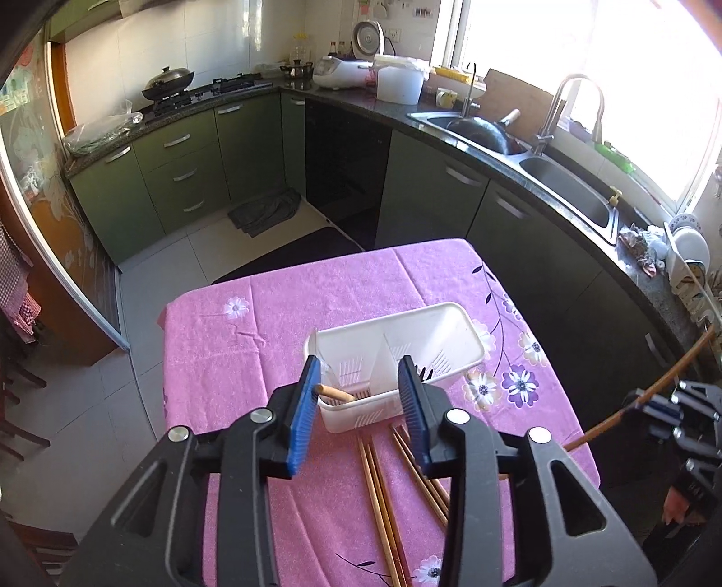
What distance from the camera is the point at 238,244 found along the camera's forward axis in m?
1.500

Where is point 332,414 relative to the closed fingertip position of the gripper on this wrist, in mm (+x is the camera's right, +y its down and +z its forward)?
(-19, 54, 65)

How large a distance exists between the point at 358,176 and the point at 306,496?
1.168 meters

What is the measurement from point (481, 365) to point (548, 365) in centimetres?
14.1

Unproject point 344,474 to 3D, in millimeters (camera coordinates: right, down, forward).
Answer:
(-17, 210, 279)

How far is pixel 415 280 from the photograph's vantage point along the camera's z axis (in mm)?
468

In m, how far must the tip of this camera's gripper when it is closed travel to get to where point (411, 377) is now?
0.034

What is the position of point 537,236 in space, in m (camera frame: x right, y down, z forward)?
(0.491, -0.163, 0.633)

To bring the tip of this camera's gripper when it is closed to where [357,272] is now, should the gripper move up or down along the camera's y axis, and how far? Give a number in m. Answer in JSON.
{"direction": "up", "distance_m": 0.076}

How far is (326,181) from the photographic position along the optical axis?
1373mm

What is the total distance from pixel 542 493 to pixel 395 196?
108.5 centimetres

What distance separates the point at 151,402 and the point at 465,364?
1.270 meters

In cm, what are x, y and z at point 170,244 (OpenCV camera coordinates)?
(-119.5, -33.0, 145.3)

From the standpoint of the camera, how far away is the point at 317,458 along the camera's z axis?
0.288 m

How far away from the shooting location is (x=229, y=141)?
1.263 metres

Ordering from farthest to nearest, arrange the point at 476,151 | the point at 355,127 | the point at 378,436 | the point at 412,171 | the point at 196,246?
the point at 196,246
the point at 355,127
the point at 412,171
the point at 476,151
the point at 378,436

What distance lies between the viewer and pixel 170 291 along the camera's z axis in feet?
4.120

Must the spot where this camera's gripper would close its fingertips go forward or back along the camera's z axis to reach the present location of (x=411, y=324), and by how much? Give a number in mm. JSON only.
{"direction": "forward", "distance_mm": 112}

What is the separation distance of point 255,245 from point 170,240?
61.1 centimetres

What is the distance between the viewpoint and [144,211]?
117.3cm

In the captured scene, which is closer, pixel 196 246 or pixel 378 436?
pixel 378 436

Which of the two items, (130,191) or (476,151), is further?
(130,191)

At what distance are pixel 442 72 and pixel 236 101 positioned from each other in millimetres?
1078

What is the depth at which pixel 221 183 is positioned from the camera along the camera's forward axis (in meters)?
1.430

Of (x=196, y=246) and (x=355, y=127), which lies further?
(x=196, y=246)

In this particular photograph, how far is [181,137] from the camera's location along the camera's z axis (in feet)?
3.436

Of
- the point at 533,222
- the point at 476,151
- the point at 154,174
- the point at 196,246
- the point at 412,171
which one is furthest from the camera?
the point at 196,246
